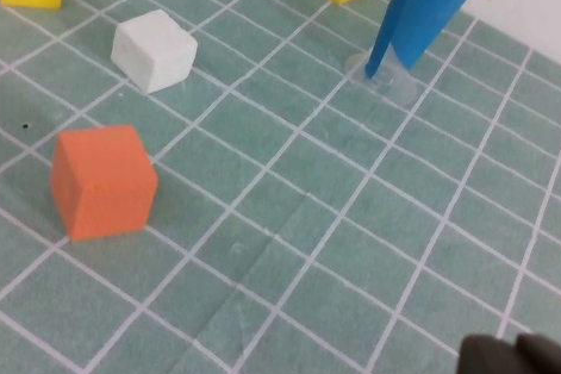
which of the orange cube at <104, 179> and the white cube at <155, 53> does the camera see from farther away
The white cube.

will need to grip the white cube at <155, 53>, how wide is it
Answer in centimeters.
Approximately 4.8 cm.

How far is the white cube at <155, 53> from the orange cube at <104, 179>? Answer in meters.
Approximately 0.115 m.

